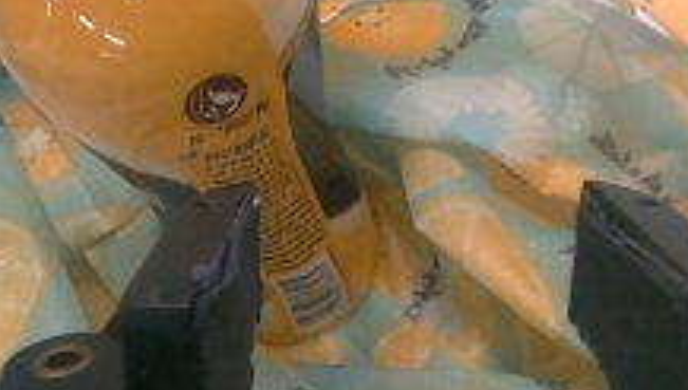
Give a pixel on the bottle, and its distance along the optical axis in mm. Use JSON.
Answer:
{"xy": [166, 55], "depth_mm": 112}

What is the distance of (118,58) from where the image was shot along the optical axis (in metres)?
0.112

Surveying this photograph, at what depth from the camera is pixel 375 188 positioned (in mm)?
209

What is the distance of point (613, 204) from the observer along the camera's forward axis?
0.302 ft

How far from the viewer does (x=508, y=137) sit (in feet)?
0.607

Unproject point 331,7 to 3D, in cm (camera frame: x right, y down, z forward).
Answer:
(-0.4, -5.5, 20.2)

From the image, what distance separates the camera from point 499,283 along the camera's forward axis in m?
0.172

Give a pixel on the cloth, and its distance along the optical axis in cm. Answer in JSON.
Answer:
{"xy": [642, 103], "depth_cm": 17.6}

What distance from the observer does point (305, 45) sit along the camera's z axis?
0.132 meters

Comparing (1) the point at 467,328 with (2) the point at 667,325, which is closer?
(2) the point at 667,325

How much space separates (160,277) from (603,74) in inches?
5.74

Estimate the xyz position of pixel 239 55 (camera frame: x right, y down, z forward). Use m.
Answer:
(-0.018, -0.024, 0.117)

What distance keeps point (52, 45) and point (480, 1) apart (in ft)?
0.393

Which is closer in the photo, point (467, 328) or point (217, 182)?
point (217, 182)

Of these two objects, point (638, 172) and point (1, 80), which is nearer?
point (638, 172)

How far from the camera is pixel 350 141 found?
7.93 inches

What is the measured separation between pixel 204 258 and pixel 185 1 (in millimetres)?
49

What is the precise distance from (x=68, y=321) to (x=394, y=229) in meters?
0.096

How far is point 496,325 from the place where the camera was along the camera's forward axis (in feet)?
0.620
